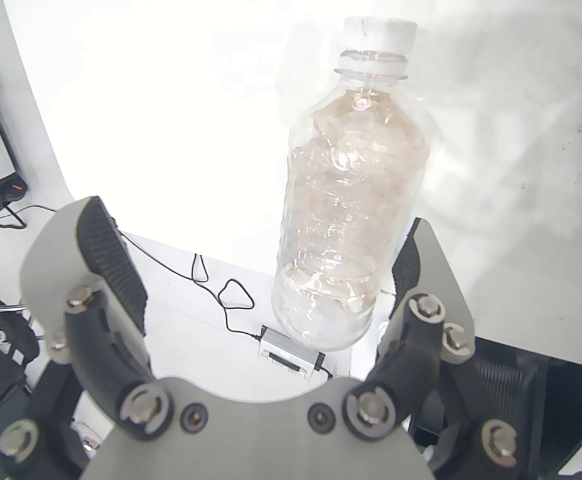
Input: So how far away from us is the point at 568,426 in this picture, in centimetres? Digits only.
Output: 59.9
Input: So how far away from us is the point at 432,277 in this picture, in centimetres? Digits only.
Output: 10.2
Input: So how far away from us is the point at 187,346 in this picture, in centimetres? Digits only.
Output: 169.9
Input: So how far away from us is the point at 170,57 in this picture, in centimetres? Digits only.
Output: 18.6
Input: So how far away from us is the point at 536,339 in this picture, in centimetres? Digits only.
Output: 20.7
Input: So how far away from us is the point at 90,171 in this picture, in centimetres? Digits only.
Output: 28.4
